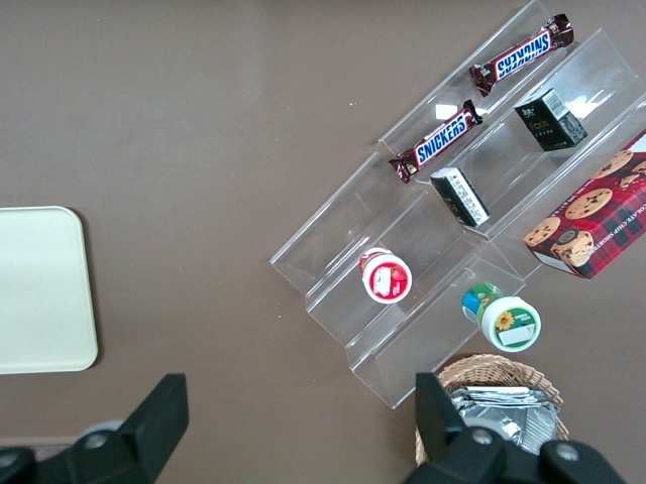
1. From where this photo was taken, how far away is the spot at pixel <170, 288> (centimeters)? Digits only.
60.1
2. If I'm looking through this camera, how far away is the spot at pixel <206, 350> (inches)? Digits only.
24.2
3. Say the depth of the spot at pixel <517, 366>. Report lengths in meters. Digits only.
0.590
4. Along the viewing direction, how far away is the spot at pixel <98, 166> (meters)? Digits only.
0.574
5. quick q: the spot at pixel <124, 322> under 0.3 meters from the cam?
no
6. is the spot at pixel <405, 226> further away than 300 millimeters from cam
yes
